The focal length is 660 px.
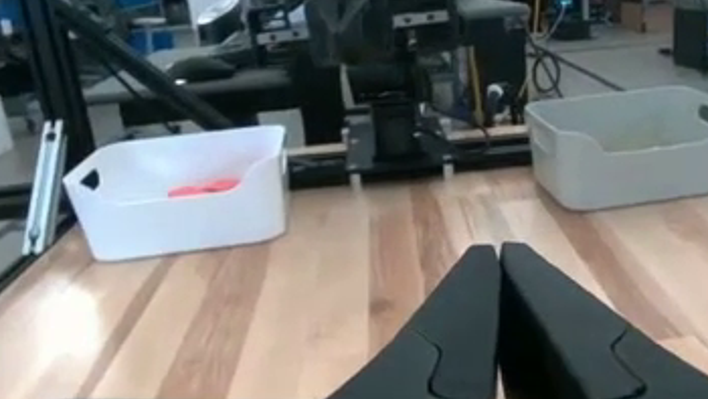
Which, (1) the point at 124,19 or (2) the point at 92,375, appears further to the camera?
(1) the point at 124,19

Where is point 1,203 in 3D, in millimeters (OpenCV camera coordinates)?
(-401, 3, 811)

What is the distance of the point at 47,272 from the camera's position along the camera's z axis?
651mm

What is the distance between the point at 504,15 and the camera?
1147 mm

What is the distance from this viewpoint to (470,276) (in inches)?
3.62

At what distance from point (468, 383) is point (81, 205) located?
618mm

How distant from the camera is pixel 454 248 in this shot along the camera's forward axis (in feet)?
1.911

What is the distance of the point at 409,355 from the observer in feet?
0.227

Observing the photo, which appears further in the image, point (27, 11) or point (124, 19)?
point (124, 19)

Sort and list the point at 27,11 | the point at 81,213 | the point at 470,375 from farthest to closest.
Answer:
the point at 27,11 > the point at 81,213 > the point at 470,375

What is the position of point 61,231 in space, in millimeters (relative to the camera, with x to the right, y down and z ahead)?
(-308, 33, 747)

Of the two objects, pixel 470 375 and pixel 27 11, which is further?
pixel 27 11

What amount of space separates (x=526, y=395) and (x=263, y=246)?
572mm

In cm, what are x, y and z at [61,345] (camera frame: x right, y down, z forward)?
(-21.2, 10.6, 51.8)

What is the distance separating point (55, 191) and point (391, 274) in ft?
1.315

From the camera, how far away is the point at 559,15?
4837mm

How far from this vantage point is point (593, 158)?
23.98 inches

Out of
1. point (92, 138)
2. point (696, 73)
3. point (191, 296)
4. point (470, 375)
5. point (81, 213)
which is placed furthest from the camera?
point (696, 73)

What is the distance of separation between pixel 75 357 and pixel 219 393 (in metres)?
0.130

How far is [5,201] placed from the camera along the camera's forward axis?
80.8 centimetres

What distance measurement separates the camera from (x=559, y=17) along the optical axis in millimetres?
4823

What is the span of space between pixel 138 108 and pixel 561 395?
3.851ft

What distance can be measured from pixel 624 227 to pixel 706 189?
0.121 m
